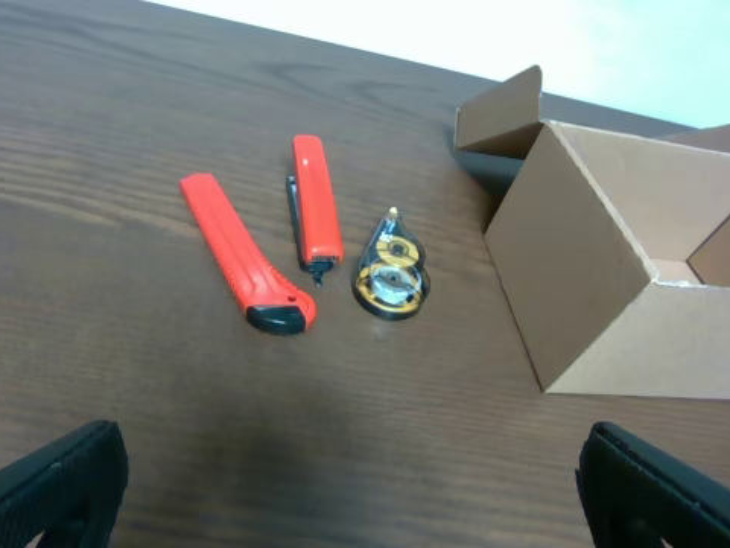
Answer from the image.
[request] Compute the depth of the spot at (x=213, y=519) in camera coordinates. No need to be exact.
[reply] roughly 8 inches
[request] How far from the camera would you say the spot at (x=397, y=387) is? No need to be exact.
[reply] roughly 11 inches
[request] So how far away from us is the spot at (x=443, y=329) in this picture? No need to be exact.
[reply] roughly 12 inches
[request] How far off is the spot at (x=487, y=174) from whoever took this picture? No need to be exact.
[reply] roughly 17 inches
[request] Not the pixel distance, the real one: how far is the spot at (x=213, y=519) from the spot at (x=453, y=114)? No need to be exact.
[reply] roughly 17 inches
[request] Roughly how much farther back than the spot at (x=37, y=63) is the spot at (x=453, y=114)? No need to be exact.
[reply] roughly 5 inches
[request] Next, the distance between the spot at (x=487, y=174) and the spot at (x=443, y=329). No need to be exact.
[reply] roughly 8 inches
